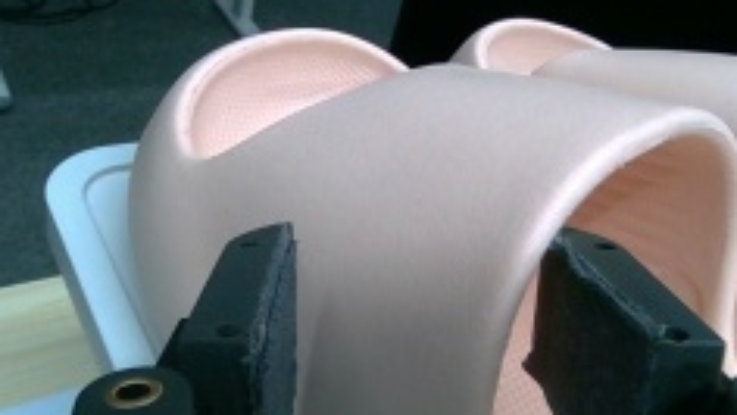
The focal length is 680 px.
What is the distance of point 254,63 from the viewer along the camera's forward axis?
191 mm

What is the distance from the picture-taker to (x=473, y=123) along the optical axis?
0.326 feet

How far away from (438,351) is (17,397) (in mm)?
317

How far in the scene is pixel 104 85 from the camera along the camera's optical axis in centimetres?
166.2

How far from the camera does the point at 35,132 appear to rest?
57.73 inches

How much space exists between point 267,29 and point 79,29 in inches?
21.99

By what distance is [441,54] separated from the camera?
1601 millimetres

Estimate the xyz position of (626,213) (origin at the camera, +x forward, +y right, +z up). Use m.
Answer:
(0.150, 0.057, -0.001)

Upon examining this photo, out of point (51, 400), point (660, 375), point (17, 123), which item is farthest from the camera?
point (17, 123)

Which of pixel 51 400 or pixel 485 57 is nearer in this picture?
pixel 485 57

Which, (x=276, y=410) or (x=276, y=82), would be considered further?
(x=276, y=82)

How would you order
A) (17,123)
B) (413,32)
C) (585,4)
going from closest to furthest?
(585,4), (17,123), (413,32)

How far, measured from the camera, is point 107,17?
1910 millimetres

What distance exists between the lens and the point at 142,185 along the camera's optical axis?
161 mm

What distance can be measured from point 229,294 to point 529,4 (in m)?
1.473

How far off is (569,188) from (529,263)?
11 mm

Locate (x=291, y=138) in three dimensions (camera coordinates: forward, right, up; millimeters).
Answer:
(122, -14, 12)

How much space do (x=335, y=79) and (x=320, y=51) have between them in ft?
0.033

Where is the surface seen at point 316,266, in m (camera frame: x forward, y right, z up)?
(0.098, -0.007, -0.009)

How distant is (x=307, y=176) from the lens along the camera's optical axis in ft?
0.359

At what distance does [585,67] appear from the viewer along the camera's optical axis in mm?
205

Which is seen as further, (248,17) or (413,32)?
(248,17)
